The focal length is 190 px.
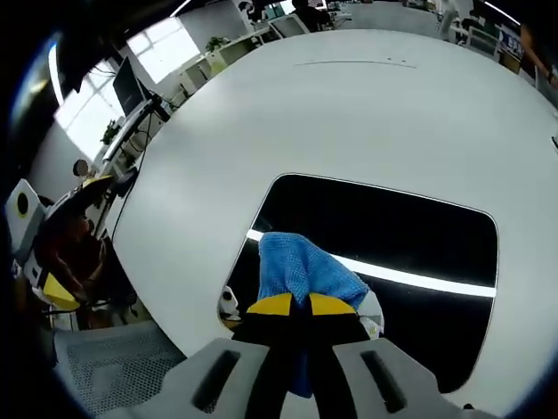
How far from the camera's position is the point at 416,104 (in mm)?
181

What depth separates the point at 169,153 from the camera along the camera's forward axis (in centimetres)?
36.5

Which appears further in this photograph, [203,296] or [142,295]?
[142,295]

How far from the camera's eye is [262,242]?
0.134 meters

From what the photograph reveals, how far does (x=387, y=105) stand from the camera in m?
0.197

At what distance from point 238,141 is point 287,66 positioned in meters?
0.318

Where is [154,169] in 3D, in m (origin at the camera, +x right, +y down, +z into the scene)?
(-0.294, -0.093, 0.363)

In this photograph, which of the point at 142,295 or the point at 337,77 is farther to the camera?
the point at 337,77

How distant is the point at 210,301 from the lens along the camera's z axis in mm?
157

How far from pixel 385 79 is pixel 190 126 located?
438 millimetres

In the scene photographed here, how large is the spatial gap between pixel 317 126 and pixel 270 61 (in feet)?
1.539

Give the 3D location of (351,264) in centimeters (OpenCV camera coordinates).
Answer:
(5.3, 4.0, 12.5)

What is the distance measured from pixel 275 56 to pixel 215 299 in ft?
2.366

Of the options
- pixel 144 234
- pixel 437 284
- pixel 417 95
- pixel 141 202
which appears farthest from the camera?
pixel 141 202

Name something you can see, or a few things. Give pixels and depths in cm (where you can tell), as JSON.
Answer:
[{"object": "blue cleaning cloth", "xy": [297, 270], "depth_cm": 11.0}, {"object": "round white table", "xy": [351, 110], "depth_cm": 21.4}, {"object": "mesh chair", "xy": [110, 368]}, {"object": "dark rectangular mirror", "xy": [395, 243]}]

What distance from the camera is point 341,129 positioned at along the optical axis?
0.661 feet

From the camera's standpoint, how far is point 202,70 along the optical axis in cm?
336.4

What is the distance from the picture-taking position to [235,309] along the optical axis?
0.141 m
